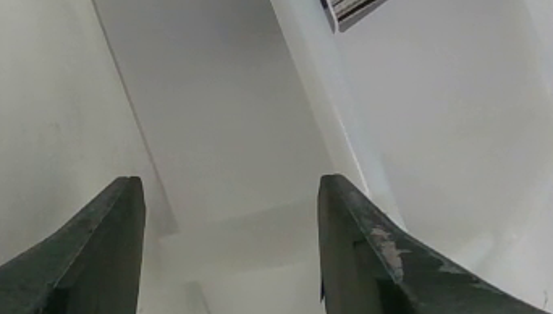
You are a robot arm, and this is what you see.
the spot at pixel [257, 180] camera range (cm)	18.2
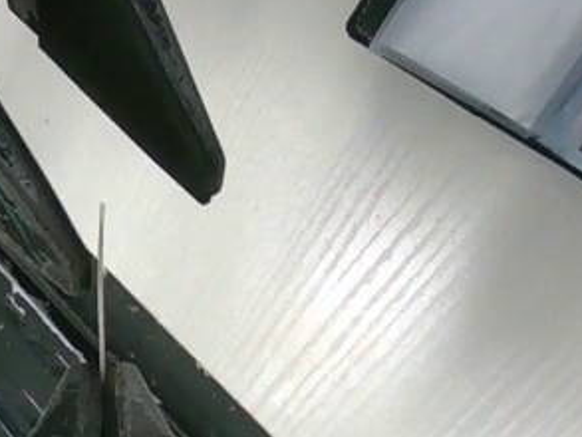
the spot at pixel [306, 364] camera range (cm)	33.7
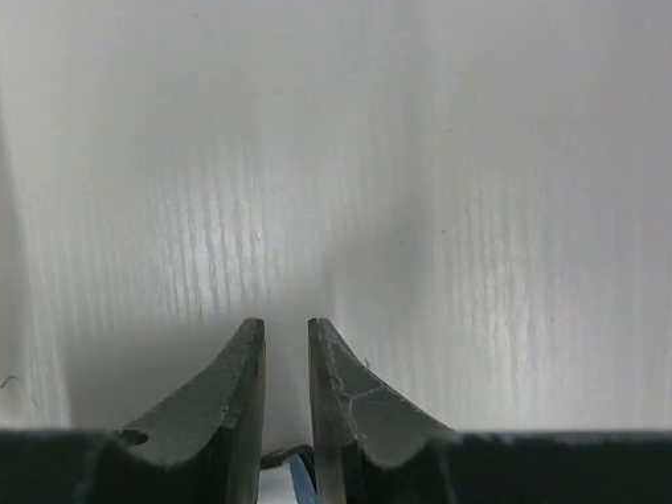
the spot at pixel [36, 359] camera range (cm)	20.7
